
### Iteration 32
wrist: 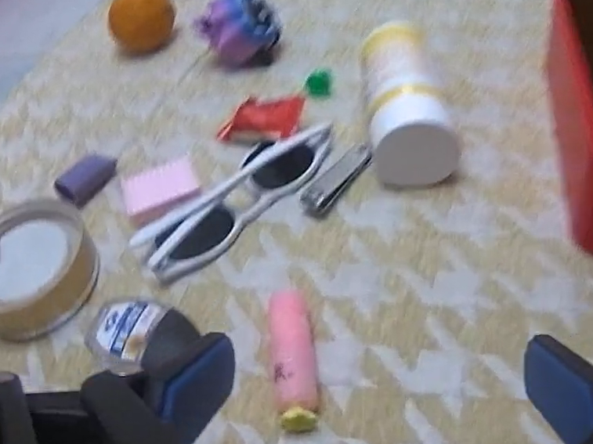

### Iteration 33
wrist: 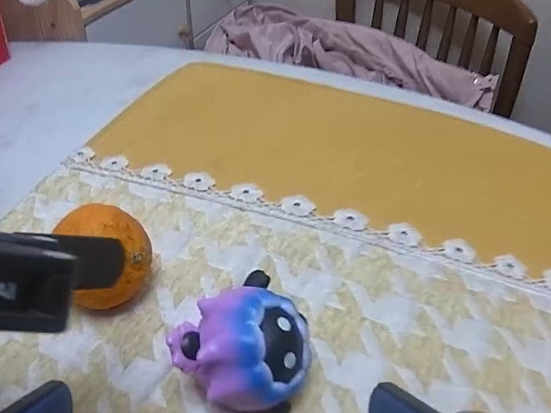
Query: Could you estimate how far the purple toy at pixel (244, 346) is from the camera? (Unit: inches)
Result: 7.5 inches
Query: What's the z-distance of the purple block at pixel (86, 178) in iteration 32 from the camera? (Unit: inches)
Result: 12.3 inches
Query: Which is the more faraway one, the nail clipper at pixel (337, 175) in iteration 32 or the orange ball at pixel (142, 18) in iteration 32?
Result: the orange ball
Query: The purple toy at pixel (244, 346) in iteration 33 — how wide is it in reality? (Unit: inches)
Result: 2.2 inches
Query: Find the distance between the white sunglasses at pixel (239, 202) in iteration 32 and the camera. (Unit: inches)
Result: 12.2 inches
